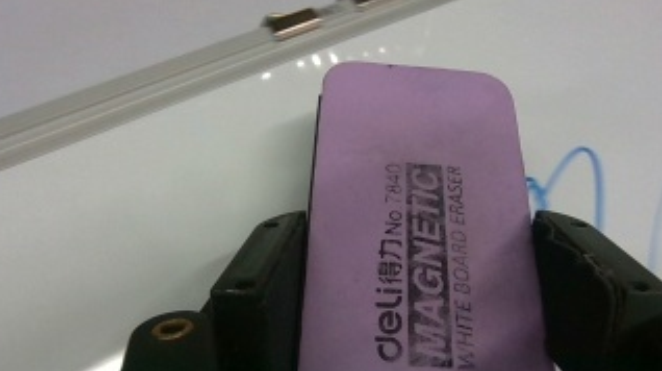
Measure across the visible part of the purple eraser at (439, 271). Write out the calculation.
True size: about 4.4 cm
Opposite edges: (307, 271), (536, 271)
Size in the image = 536 - 307 = 229 px
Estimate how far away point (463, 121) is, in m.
0.103
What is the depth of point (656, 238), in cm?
13.8
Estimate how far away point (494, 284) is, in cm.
8.7
